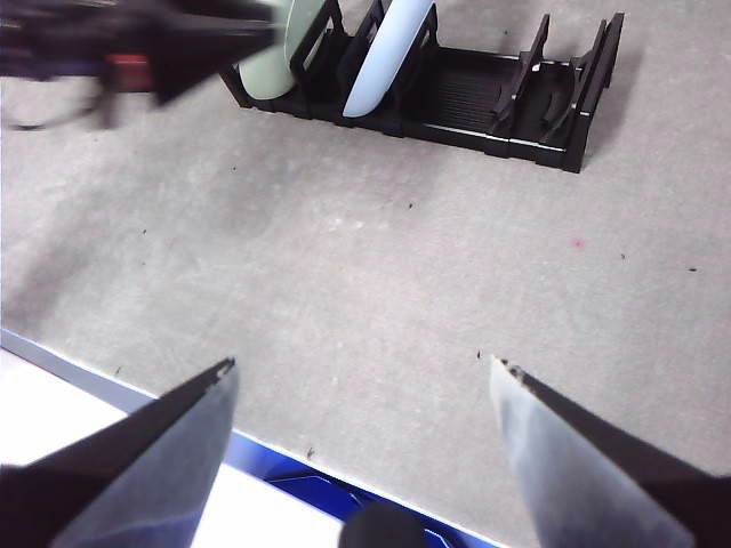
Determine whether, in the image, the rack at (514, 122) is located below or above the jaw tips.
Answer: above
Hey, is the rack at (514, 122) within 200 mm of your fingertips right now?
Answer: no
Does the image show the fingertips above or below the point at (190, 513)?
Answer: above
